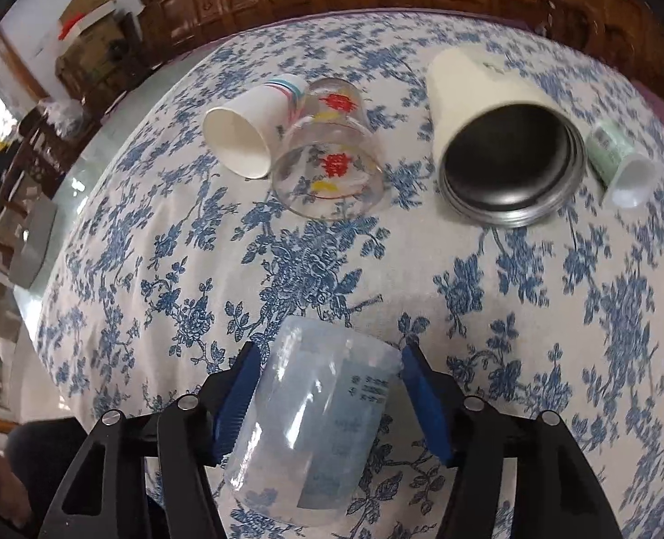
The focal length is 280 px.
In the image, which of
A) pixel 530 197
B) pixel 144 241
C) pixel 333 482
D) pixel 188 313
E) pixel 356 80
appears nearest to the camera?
pixel 333 482

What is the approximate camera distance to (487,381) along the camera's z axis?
0.401 feet

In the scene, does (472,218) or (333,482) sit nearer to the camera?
(333,482)

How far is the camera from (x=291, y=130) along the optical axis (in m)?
0.148

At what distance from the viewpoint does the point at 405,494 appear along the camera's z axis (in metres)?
0.106

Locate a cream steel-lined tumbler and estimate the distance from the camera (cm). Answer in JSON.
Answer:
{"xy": [505, 141], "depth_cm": 13.8}

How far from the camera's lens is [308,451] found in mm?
86

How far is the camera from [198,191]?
0.232 metres

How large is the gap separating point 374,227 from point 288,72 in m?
0.285

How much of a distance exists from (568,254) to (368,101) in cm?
22.1

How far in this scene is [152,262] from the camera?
208mm

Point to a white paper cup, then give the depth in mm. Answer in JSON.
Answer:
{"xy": [242, 136], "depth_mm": 192}

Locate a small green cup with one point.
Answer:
(623, 163)

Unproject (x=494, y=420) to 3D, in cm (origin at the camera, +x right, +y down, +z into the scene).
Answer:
(4.8, 4.4, 6.3)

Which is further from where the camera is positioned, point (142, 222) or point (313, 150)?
point (142, 222)

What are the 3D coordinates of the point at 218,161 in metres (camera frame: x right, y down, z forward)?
(-0.109, -0.106, 0.241)

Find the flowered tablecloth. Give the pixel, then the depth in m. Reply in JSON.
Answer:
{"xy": [537, 313], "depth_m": 0.129}

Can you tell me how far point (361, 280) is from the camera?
0.162m

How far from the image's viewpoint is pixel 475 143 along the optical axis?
0.456 ft

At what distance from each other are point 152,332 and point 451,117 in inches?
9.48

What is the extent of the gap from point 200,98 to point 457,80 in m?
0.387

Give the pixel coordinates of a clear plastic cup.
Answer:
(314, 426)
